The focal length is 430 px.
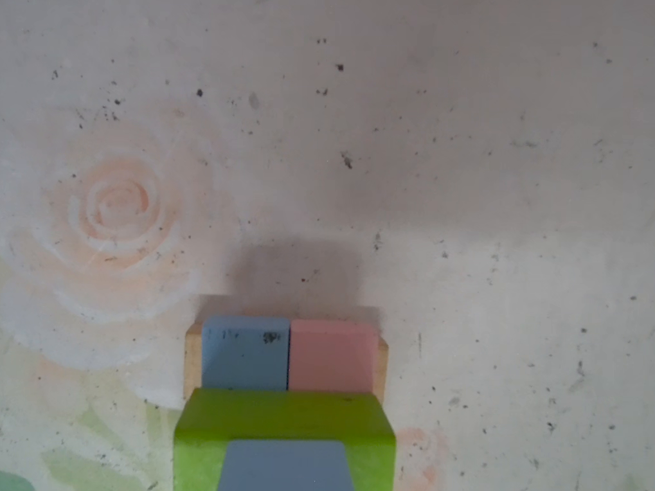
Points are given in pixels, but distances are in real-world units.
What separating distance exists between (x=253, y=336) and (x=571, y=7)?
0.159 metres

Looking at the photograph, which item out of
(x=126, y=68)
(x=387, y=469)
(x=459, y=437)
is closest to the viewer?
(x=387, y=469)

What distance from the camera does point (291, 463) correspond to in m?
0.099

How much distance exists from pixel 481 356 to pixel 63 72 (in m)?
0.188

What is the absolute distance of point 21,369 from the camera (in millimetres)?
160

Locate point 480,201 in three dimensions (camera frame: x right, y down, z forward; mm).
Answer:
(58, -15, 173)

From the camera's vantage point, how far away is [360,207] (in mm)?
169

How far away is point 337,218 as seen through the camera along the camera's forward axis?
16.8 cm

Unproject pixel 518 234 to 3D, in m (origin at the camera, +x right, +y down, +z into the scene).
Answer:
(0.074, -0.003, 0.176)

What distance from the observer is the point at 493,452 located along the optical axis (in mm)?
182

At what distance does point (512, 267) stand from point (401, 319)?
0.048 meters

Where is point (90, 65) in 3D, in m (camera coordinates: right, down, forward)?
(-0.085, -0.059, 0.155)

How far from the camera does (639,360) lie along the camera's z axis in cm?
18.5

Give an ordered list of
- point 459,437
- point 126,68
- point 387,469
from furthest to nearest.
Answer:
point 459,437 → point 126,68 → point 387,469

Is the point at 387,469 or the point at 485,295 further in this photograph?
the point at 485,295

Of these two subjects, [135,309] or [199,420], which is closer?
[199,420]

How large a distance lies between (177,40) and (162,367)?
4.49 inches

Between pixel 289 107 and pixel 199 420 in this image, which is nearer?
pixel 199 420

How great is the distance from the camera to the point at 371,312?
0.172m

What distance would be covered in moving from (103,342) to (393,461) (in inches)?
4.65

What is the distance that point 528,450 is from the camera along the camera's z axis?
0.184 m

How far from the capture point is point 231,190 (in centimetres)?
16.3

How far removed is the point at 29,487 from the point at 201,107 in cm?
16.0
